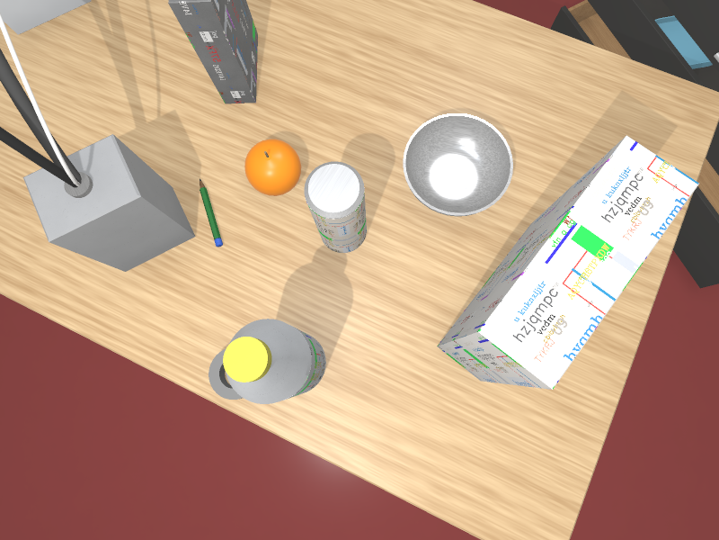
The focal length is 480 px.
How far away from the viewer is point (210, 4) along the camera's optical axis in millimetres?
424

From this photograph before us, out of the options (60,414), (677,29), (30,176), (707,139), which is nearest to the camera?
(30,176)

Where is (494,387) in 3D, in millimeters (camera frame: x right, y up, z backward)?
(144, -125, -505)

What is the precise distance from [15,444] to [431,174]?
143.2 cm

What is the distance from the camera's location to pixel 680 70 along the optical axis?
3.335 feet

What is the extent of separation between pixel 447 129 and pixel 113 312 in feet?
1.416

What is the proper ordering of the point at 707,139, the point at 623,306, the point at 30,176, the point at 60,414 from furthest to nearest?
the point at 60,414, the point at 707,139, the point at 623,306, the point at 30,176

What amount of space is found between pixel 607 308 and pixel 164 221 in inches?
15.90

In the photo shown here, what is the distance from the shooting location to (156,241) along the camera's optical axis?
0.511 meters

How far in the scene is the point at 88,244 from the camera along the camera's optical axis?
0.449m

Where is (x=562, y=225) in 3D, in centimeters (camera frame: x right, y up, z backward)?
(13.7, 3.0, -32.1)

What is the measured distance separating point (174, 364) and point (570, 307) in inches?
16.03

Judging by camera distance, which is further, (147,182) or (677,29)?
(677,29)

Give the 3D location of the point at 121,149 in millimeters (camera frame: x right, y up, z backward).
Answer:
(-217, 110, -434)

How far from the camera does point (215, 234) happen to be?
54.1cm

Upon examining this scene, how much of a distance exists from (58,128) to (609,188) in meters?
0.610

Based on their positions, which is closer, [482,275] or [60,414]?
[482,275]

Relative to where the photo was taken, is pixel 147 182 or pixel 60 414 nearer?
pixel 147 182

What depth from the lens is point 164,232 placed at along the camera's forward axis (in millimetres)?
502

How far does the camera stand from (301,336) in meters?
0.386

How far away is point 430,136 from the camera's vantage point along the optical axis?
1.792 feet

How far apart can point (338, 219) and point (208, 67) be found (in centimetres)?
24.5

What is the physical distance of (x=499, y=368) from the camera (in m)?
0.367
